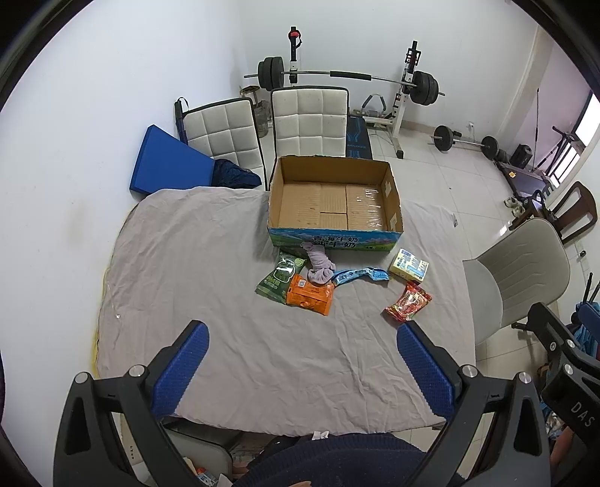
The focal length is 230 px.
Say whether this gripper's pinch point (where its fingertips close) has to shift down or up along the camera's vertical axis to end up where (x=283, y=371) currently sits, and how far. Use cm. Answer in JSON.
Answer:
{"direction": "down", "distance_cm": 21.6}

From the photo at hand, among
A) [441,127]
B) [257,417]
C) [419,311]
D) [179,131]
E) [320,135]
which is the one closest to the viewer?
[257,417]

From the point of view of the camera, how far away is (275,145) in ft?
3.48

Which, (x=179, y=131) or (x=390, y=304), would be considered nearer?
(x=390, y=304)

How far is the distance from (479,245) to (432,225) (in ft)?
3.73

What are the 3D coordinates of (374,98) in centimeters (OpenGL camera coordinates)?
(61.0, 136.2, -160.2)

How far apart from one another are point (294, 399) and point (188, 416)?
0.26m

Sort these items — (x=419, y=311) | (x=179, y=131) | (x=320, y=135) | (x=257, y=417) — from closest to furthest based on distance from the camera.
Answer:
(x=257, y=417), (x=419, y=311), (x=179, y=131), (x=320, y=135)

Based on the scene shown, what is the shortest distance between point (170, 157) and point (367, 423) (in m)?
0.99

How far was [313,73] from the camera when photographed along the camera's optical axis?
129.8cm

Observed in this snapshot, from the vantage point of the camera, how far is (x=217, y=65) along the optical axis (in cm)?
94.5

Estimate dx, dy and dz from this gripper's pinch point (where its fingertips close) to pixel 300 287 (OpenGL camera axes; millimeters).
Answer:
(-8, -40, -390)

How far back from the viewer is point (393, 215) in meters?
0.56

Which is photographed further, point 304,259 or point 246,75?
point 246,75

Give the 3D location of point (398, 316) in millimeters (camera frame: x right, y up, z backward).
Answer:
(222, -144, -496)

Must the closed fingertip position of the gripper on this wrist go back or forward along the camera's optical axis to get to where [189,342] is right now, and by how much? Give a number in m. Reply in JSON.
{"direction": "back", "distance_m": 0.038}

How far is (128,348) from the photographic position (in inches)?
16.45

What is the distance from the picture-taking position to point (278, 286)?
52.4 cm

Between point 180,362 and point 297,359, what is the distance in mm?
426

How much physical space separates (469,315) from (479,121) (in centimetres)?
237.8

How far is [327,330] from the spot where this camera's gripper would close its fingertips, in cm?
39.3

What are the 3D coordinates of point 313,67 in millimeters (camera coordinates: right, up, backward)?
(79, 1495, -1391)

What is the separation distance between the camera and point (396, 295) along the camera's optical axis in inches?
21.16

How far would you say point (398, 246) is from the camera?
595mm

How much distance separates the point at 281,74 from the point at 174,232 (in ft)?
4.55

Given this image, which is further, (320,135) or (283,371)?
(320,135)

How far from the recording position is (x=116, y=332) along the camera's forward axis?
0.43m
